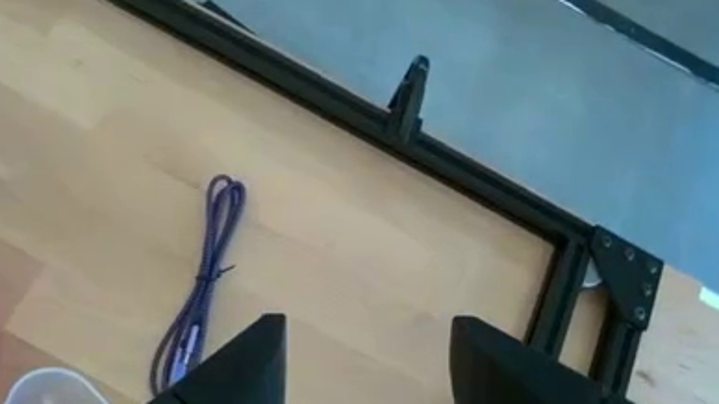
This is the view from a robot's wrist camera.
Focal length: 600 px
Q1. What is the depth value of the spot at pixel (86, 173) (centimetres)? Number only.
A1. 39.8

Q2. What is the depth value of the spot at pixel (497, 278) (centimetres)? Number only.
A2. 45.4

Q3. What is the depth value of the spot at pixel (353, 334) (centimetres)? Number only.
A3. 40.8

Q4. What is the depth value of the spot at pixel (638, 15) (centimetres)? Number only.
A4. 187.5

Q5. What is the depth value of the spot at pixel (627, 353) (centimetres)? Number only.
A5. 43.9

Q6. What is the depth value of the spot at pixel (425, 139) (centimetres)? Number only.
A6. 45.8

